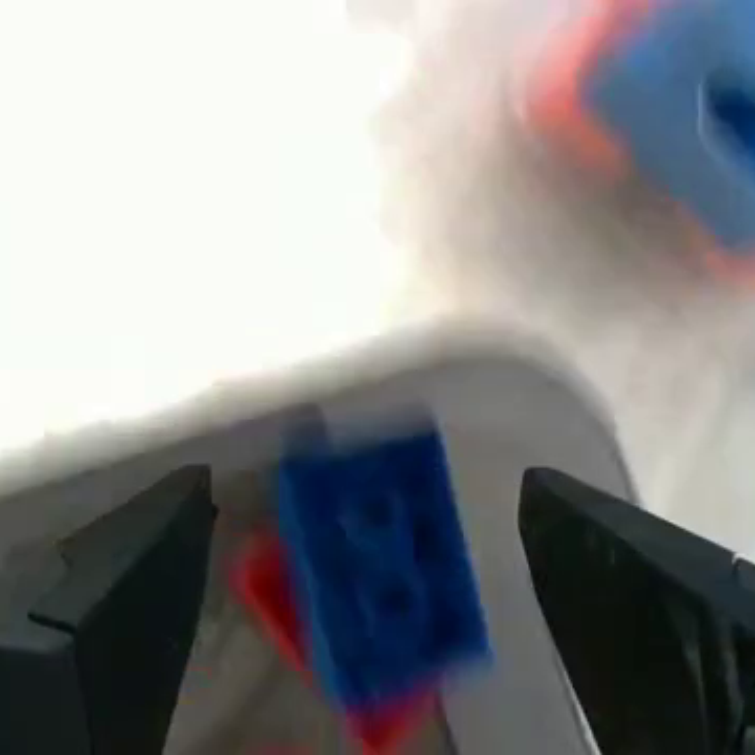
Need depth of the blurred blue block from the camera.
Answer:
129 millimetres.
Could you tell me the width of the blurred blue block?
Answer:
34 millimetres.
